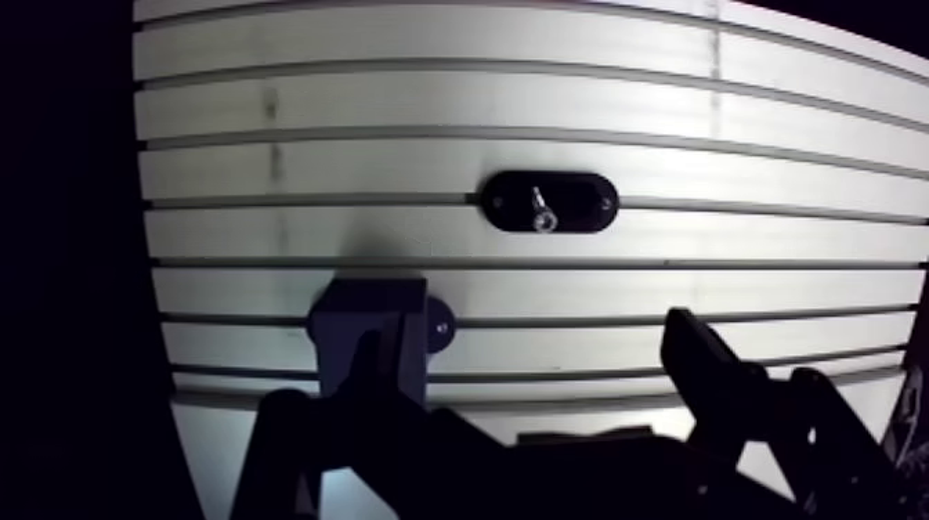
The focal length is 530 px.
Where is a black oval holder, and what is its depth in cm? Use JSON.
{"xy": [588, 202], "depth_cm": 38.2}
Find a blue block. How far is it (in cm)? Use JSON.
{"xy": [354, 303], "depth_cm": 36.0}
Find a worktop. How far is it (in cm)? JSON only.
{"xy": [774, 166], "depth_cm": 38.6}
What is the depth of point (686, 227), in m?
0.401
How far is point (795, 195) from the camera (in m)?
0.392
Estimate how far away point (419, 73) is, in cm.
36.7
